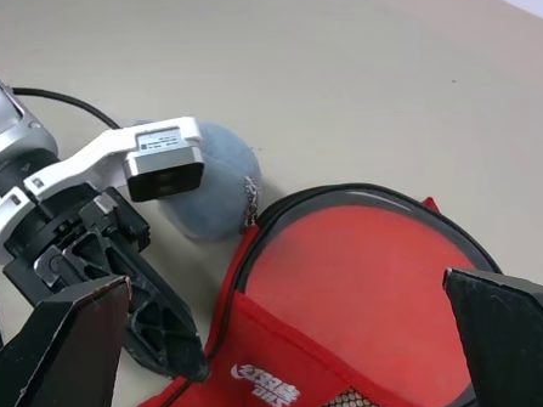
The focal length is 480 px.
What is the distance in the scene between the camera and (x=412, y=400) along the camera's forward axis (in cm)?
26.4

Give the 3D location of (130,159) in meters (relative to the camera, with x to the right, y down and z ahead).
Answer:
(-0.067, -0.021, 0.226)

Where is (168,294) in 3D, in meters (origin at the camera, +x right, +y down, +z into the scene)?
(-0.041, 0.037, 0.188)

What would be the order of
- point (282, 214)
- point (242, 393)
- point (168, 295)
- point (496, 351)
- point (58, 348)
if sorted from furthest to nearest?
point (282, 214) → point (242, 393) → point (168, 295) → point (496, 351) → point (58, 348)

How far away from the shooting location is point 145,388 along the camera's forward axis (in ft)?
0.836

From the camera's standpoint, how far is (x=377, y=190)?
1.213 ft

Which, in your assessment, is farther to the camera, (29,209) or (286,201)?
(286,201)

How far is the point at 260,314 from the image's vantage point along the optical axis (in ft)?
0.920

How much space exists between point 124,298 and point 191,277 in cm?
21.5

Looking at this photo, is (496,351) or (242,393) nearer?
(496,351)

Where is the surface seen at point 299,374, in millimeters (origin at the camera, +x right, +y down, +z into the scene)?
(15, 94, 259)

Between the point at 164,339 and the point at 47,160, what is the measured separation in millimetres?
112

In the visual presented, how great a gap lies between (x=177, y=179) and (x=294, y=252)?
0.112m

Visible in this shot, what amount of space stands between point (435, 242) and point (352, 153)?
115mm

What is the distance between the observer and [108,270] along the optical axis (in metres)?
0.196

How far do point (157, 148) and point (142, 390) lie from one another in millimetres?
132

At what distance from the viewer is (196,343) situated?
0.622ft

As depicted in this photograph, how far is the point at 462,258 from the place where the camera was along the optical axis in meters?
0.341

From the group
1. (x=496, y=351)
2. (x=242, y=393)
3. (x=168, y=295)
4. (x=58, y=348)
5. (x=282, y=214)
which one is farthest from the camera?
(x=282, y=214)

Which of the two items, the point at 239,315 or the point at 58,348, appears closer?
the point at 58,348

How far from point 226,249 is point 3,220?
159 mm

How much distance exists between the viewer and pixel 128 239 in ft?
0.706

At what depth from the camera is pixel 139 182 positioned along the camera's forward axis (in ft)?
0.759
